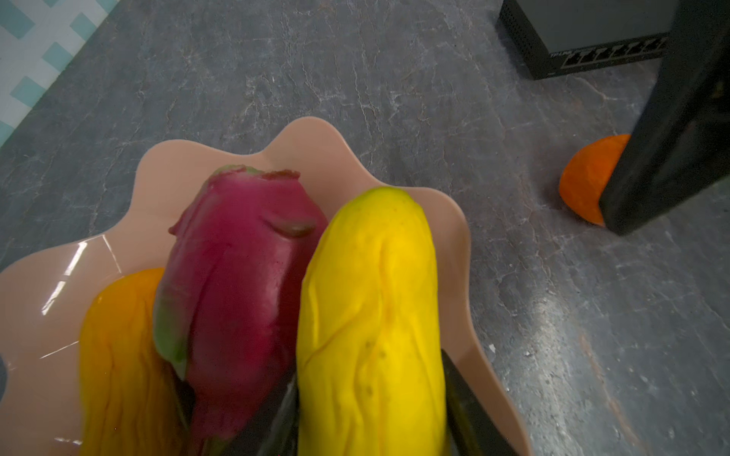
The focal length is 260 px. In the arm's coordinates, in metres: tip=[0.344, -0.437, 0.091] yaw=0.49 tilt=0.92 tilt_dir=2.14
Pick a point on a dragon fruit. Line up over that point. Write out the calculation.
Dragon fruit: at (237, 276)
Going straight down, the gripper lands at: (366, 368)
Offset right in the image ≈ -0.052 m
Offset up in the image ≈ 0.031 m
Image right, in the arm's axes = (cos(yaw), sin(yaw)) = (cos(0.49), sin(0.49)) = (0.882, 0.471)
Image up, in the arm's axes = (-sin(yaw), cos(yaw)) = (-0.471, 0.882)
Move = offset right * image right + offset up * image up = -0.052 * (0.882, 0.471) + 0.031 * (-0.471, 0.882) = (-0.060, 0.003) m
New position = tip + move = (0.344, -0.437) + (-0.060, 0.003) = (0.284, -0.434) m
Distance to move = sqrt((-0.060)^2 + 0.003^2) = 0.060 m
Lined up before moving (within 0.02 m)? 0.060 >= 0.02, so no
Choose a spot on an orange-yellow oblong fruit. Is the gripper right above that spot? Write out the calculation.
Orange-yellow oblong fruit: at (118, 355)
Going straight down, the gripper lands at: (366, 368)
Offset right in the image ≈ -0.119 m
Offset up in the image ≈ 0.004 m
Image right, in the arm's axes = (cos(yaw), sin(yaw)) = (cos(0.49), sin(0.49)) = (0.882, 0.471)
Image up, in the arm's axes = (-sin(yaw), cos(yaw)) = (-0.471, 0.882)
Move = offset right * image right + offset up * image up = -0.119 * (0.882, 0.471) + 0.004 * (-0.471, 0.882) = (-0.107, -0.053) m
New position = tip + move = (0.344, -0.437) + (-0.107, -0.053) = (0.237, -0.490) m
Distance to move = sqrt((-0.107)^2 + (-0.053)^2) = 0.119 m
Lined up (within 0.02 m)? 0.119 >= 0.02, so no
